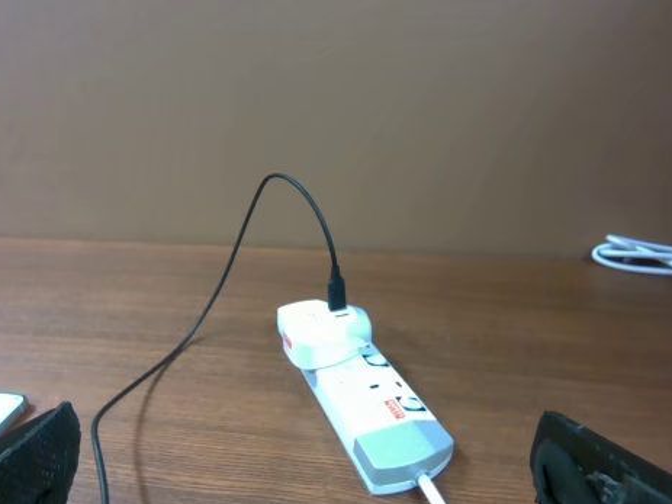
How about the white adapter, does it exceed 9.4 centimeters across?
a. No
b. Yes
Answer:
a
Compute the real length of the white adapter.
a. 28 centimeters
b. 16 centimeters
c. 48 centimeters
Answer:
b
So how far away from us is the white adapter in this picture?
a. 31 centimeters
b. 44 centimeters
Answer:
a
